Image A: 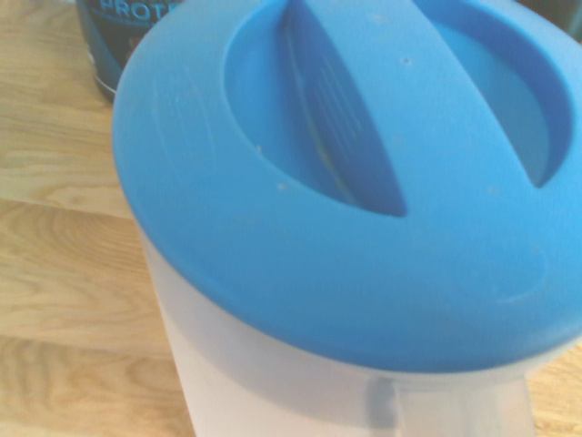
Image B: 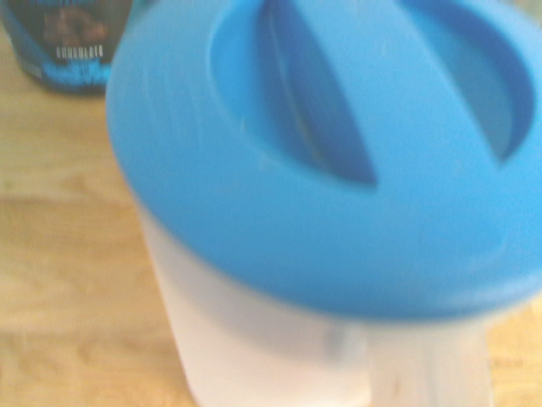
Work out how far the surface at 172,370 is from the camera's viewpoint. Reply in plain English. I'd say 30.4 cm.
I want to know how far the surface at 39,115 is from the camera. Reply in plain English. I'd say 39.6 cm.
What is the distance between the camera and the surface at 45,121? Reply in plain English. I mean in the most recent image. About 39.4 cm.
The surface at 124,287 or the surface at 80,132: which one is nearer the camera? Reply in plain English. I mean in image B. The surface at 124,287 sits closer.
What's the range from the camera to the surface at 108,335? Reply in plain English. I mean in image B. I'd say 31.2 cm.
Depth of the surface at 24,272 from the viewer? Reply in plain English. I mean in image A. Somewhere near 36.5 cm.
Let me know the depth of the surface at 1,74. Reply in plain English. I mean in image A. The camera is 46.4 cm from the surface at 1,74.
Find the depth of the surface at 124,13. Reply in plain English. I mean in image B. Depth: 35.6 cm.
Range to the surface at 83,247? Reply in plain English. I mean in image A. Close to 37.9 cm.
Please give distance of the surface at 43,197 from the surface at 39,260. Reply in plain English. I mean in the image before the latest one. 5.3 cm
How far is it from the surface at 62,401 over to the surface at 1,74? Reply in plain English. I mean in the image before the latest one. 28.8 cm or so.
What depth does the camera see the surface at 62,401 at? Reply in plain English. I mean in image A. Somewhere near 32.0 cm.
